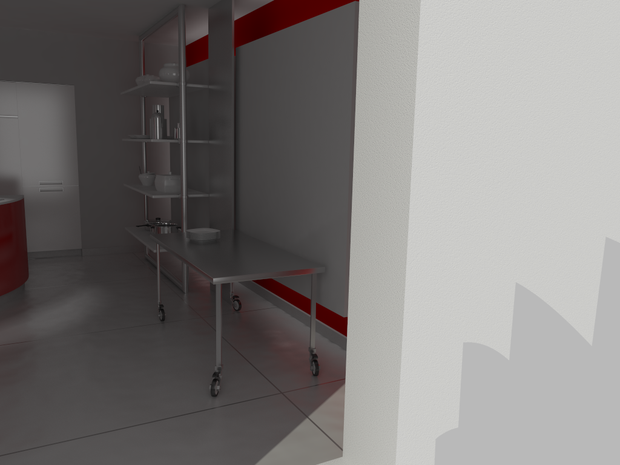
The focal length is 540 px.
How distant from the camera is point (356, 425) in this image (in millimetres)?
1861

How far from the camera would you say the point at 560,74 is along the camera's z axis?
1767 millimetres

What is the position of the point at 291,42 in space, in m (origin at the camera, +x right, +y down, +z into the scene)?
(-0.12, -1.28, 3.61)

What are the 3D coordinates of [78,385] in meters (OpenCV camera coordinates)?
(-1.35, 0.89, 3.14)

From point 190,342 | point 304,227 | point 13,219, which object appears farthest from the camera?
point 13,219

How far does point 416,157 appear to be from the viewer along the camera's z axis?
1530 millimetres

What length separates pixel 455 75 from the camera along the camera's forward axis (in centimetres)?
155

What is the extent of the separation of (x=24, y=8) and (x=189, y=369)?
3826 millimetres

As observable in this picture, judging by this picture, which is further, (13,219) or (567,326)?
(13,219)

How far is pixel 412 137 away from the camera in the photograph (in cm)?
152

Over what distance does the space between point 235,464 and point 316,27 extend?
2505mm

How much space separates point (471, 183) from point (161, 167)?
5811 millimetres

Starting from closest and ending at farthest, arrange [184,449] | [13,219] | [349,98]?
[184,449] → [349,98] → [13,219]

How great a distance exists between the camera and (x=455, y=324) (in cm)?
171

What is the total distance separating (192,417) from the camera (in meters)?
2.80

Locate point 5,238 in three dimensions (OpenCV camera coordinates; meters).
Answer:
(-2.59, 0.05, 4.57)

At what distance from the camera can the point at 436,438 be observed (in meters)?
1.75

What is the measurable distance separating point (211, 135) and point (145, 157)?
1.73m

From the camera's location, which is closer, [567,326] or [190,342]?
[567,326]

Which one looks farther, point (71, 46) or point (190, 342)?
point (71, 46)

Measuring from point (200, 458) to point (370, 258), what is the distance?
4.49 ft

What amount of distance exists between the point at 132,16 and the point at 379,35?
14.1 feet

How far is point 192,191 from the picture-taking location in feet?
17.7
